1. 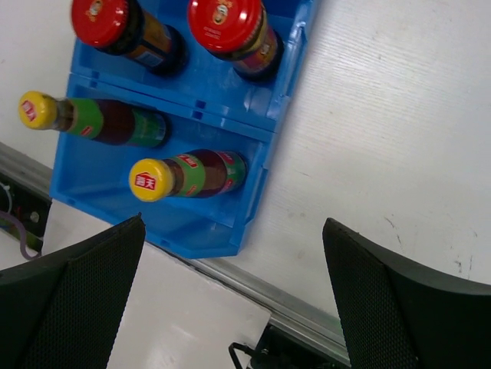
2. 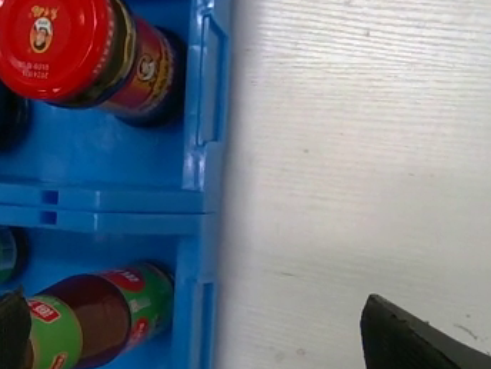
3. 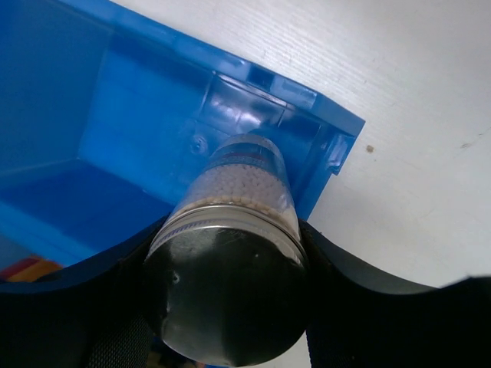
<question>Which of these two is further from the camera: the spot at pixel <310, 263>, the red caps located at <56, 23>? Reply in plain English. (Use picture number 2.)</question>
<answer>Probably the spot at pixel <310, 263>.</answer>
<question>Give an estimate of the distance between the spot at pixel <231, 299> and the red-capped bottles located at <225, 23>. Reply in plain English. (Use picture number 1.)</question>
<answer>Estimated: 34.3 centimeters.</answer>
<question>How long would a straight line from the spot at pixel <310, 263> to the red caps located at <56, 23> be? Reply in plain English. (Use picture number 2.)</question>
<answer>The distance is about 20.8 centimeters.</answer>
